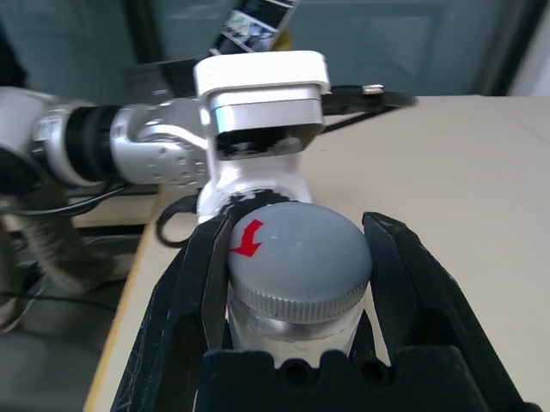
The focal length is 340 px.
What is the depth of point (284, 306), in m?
0.10
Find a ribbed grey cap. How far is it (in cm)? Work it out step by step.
Position in the image: (301, 262)
Edges: (229, 262), (371, 262)
Size in the image = 371 - 229 = 142 px
Physical size ≈ 4.5 cm
Distance = focal length * physical size / size in the image = 340 * 4.5 / 142 = 10.8 cm
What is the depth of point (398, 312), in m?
0.09
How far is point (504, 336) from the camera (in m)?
0.27
